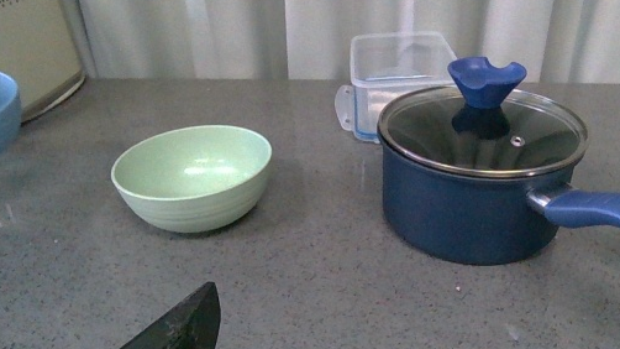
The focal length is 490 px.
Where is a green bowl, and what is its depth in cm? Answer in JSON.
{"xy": [194, 178], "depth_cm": 48.7}
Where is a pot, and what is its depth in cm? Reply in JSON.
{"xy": [502, 191], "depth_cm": 34.9}
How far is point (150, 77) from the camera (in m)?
0.788
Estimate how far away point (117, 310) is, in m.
0.353
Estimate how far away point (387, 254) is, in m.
0.405
